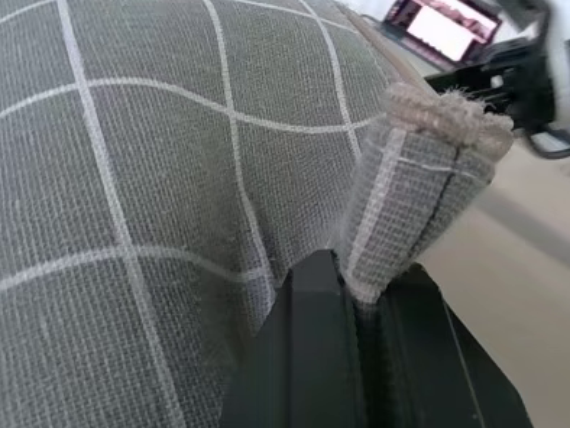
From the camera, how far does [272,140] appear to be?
143mm

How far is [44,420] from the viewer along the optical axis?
77 millimetres

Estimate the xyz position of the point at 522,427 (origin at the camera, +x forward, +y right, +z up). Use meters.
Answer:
(0.061, 0.026, -0.023)

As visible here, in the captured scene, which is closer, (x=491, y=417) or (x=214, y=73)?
(x=491, y=417)

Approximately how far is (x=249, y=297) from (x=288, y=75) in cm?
7.3

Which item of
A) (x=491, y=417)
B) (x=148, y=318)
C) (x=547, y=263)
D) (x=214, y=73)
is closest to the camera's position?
(x=491, y=417)

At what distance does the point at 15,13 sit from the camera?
145 mm

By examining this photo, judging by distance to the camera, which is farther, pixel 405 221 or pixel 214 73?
pixel 214 73

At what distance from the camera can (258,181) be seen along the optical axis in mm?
134

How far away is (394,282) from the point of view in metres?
0.073

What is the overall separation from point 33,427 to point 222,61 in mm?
104

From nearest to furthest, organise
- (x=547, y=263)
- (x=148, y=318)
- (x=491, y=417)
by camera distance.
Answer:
(x=491, y=417) < (x=148, y=318) < (x=547, y=263)

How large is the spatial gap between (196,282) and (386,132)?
0.166 ft

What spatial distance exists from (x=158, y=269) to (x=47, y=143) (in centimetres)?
3.5

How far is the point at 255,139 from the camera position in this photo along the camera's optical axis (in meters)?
0.141

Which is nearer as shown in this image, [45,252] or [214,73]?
[45,252]

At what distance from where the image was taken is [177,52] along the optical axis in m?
0.146

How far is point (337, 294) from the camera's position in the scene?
71mm

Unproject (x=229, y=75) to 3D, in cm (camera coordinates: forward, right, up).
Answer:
(15.0, -1.4, 3.6)

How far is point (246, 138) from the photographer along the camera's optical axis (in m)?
0.140

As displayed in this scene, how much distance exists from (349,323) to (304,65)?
0.361ft

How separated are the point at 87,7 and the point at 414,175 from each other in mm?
114

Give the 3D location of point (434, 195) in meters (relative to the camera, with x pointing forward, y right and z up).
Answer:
(0.068, 0.018, 0.002)
